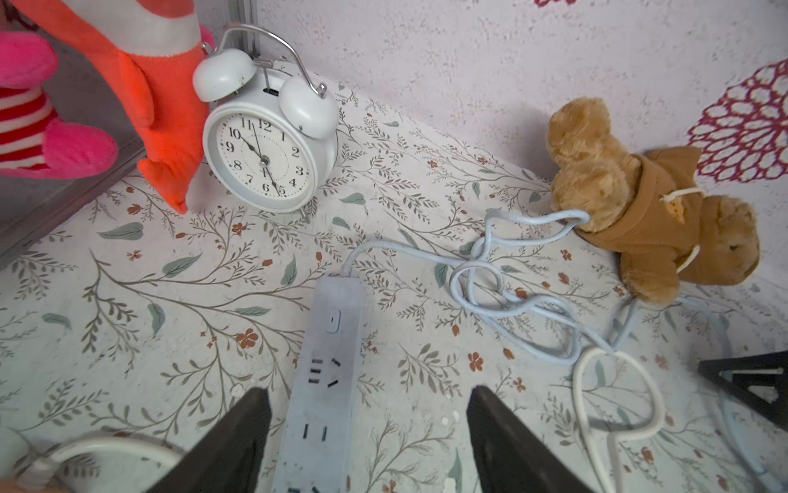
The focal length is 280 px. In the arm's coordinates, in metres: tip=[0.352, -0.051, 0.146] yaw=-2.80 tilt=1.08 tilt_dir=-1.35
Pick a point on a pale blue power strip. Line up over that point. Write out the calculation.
Pale blue power strip: at (328, 362)
Going straight down, the gripper lands at: (336, 422)
Gap right in the image ≈ -0.010 m
Gap up in the image ≈ 0.037 m
Image right, in the arm's axes = (cos(yaw), sin(yaw)) = (cos(-2.80), sin(-2.80)) = (-0.942, -0.335)
Image up, in the arm's axes = (-sin(yaw), cos(yaw)) = (0.335, -0.942)
Move = gap right × image right + gap up × image up = -0.010 × (-0.942, -0.335) + 0.037 × (0.335, -0.942) = (0.022, -0.032) m
Goal = tip + move = (0.352, -0.051) + (0.022, -0.032) = (0.374, -0.083) m
Length of the move = √(0.022² + (-0.032)²) = 0.039 m
Lined up before moving (within 0.02 m)? 0.039 ≥ 0.02, so no
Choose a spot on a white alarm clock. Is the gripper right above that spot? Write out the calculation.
White alarm clock: at (263, 162)
Going straight down, the gripper lands at: (336, 422)
Gap right in the image ≈ -0.083 m
Gap up in the image ≈ 0.181 m
Image right, in the arm's axes = (cos(yaw), sin(yaw)) = (cos(-2.80), sin(-2.80)) = (-0.942, -0.335)
Image up, in the arm's axes = (-sin(yaw), cos(yaw)) = (0.335, -0.942)
Move = gap right × image right + gap up × image up = -0.083 × (-0.942, -0.335) + 0.181 × (0.335, -0.942) = (0.139, -0.143) m
Goal = tip + move = (0.352, -0.051) + (0.139, -0.143) = (0.491, -0.194) m
Length of the move = √(0.139² + (-0.143)²) = 0.199 m
Lined up (within 0.02 m)? 0.199 ≥ 0.02, so no
